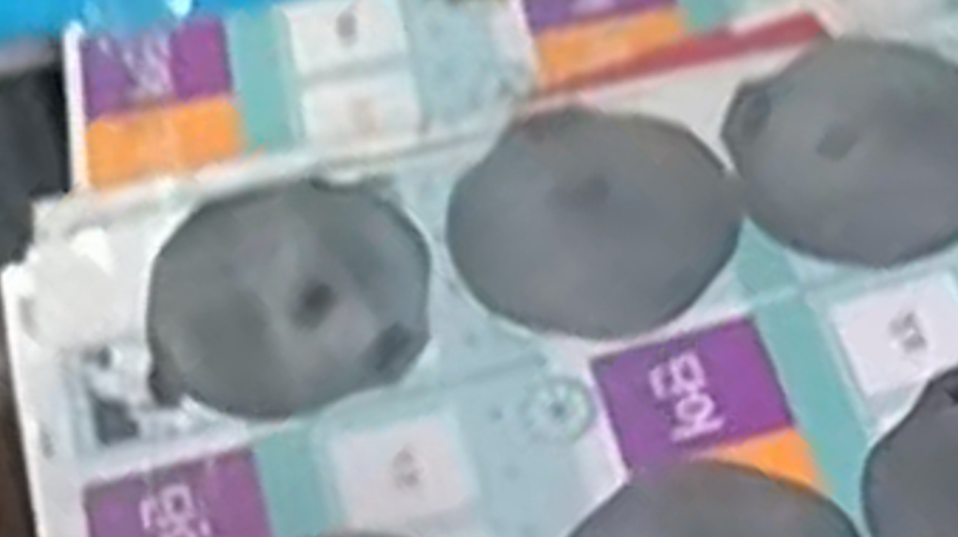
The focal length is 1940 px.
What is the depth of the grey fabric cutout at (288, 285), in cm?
100.8
